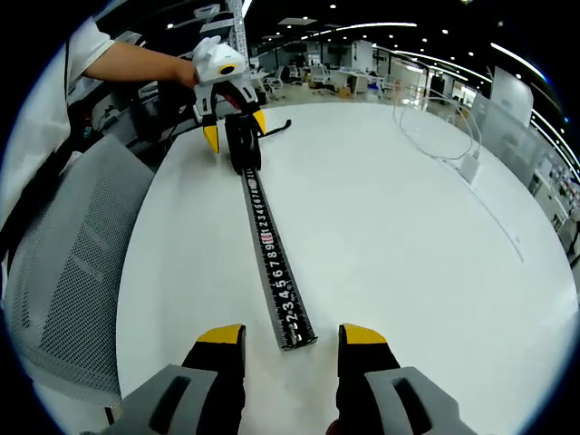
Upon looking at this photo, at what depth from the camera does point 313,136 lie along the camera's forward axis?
1.212 feet

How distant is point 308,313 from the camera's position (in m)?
0.149

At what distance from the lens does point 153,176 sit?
13.09 inches

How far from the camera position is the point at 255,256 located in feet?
0.619

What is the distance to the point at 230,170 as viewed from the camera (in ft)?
0.992

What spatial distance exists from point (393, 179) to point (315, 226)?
155 millimetres

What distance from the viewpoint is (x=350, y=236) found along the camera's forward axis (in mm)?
196

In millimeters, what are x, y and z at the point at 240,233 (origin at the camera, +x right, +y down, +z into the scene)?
(-58, 4, 210)

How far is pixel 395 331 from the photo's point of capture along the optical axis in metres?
0.130

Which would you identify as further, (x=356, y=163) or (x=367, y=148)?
(x=367, y=148)

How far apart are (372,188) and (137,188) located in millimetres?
417

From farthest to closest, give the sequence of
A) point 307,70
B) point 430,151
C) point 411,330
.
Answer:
point 307,70, point 430,151, point 411,330

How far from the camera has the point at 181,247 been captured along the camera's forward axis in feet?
0.658

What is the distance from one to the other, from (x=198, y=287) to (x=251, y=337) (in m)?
0.074

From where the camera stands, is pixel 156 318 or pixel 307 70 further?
pixel 307 70

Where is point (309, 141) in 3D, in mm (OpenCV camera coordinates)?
(34, -175, 351)

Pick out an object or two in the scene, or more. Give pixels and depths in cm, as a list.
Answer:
- blade [270,258]: 16.9 cm
- case [243,145]: 24.9 cm

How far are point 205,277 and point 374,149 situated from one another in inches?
13.64
